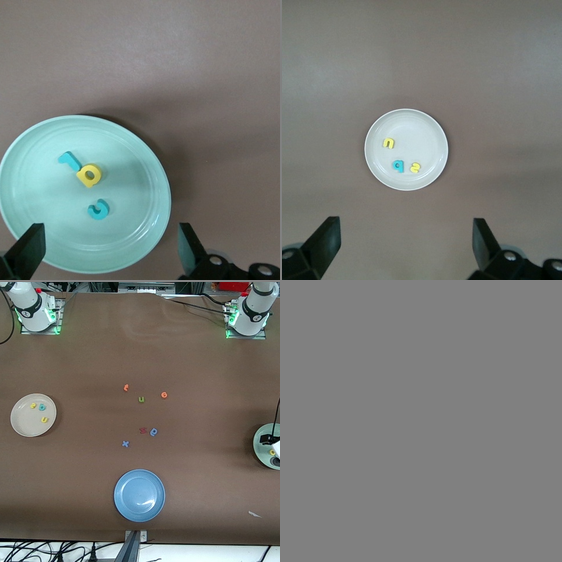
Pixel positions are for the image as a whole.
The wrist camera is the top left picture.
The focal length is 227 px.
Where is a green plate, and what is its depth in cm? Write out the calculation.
Pixel: (38, 193)
Endpoints: (16, 138), (152, 249)
Apparent span = sqrt((152 - 16)^2 + (249 - 138)^2) = 176 px
Real span ≈ 19.7 cm
Depth = focal length * real span / apparent span = 227 * 19.7 / 176 = 25.4 cm
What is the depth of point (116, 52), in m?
0.23
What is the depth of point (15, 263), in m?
0.11
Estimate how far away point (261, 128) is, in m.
0.24
